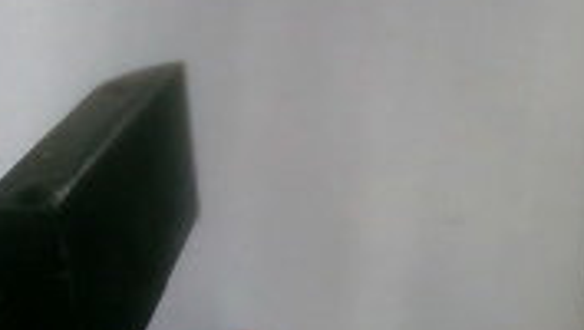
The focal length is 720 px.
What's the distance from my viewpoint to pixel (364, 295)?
It's roughly 30.8 centimeters from the lens.
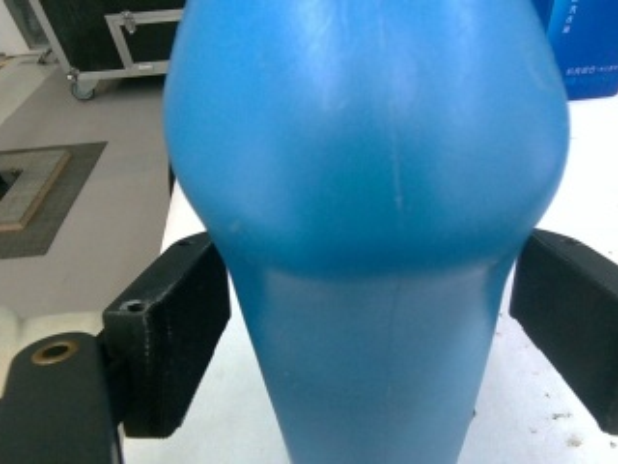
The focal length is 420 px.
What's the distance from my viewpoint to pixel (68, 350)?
It's roughly 6.3 centimeters from the lens.
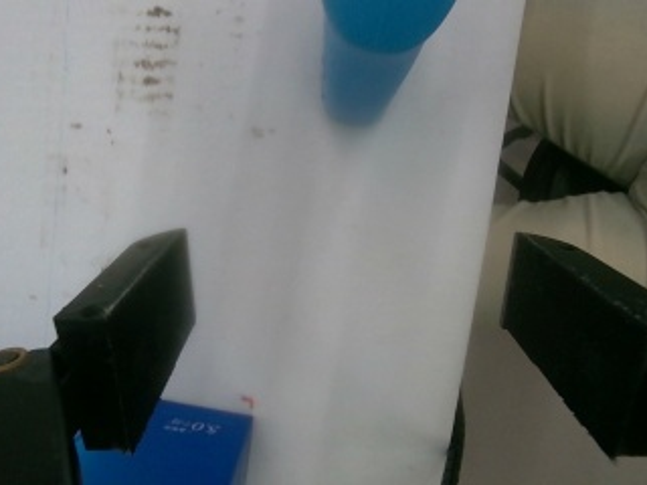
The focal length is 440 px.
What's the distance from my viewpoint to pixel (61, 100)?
It's roughly 29.0 centimeters from the lens.
